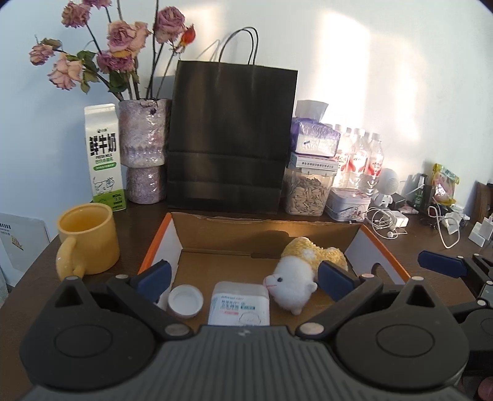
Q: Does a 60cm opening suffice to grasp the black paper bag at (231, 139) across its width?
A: Yes
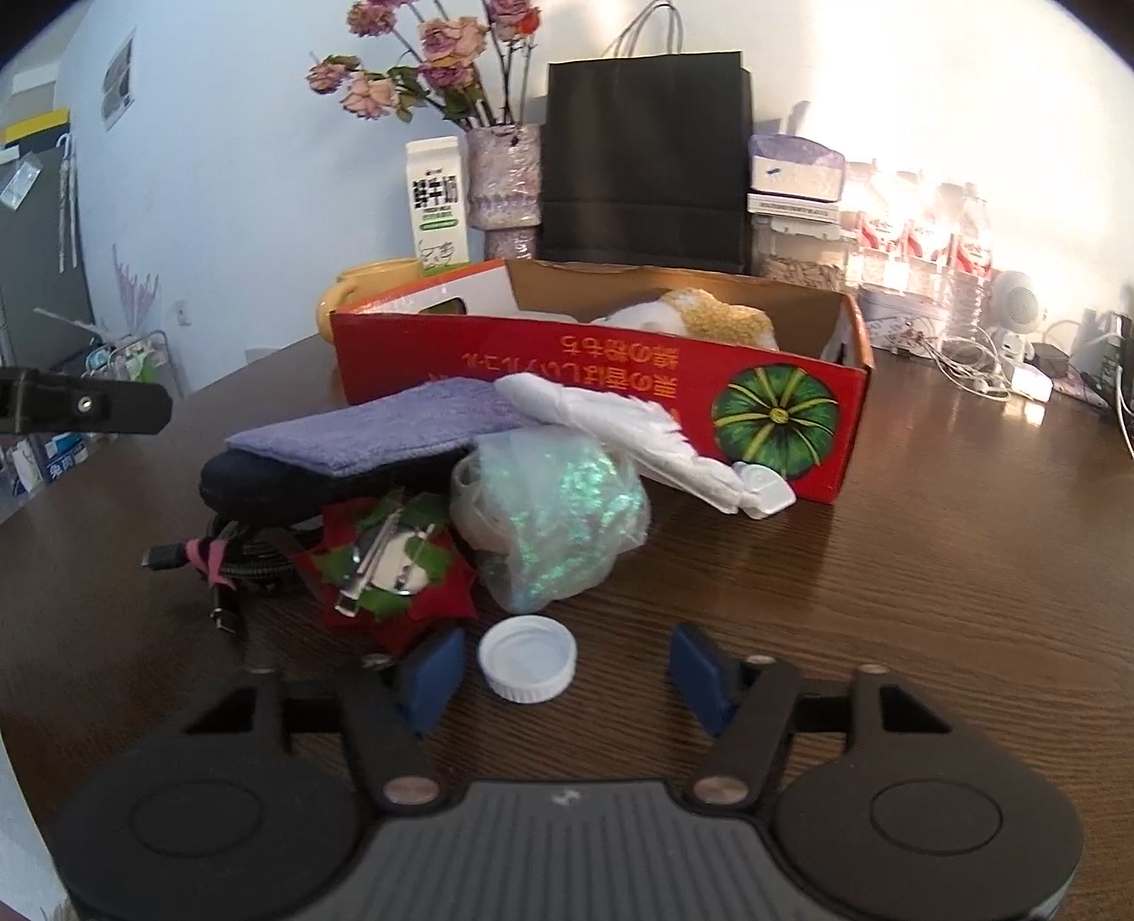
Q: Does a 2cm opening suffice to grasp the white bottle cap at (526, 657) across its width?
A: No
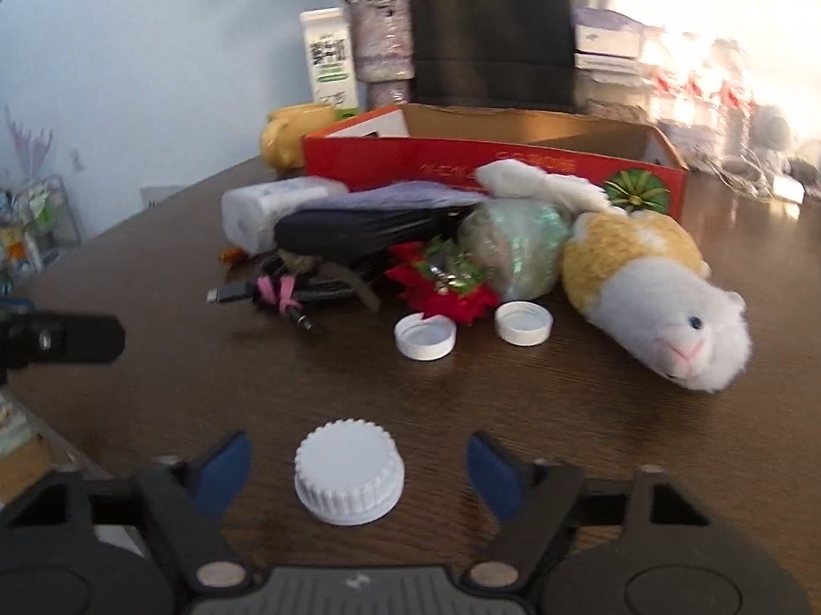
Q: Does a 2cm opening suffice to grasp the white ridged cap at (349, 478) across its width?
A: No
